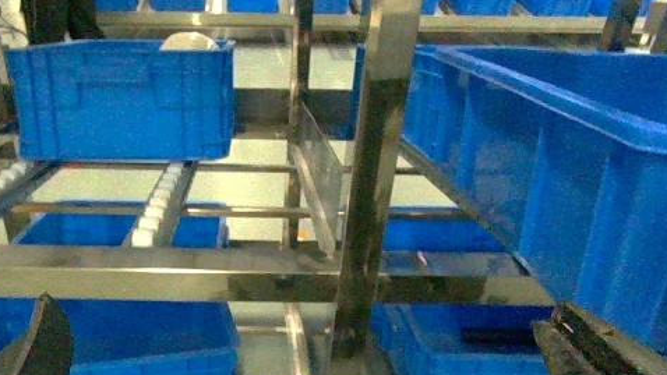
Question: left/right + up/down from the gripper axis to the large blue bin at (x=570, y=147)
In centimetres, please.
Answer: 23.7 to the right, 12.0 down

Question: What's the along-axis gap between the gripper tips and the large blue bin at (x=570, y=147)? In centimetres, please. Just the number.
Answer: 33.4

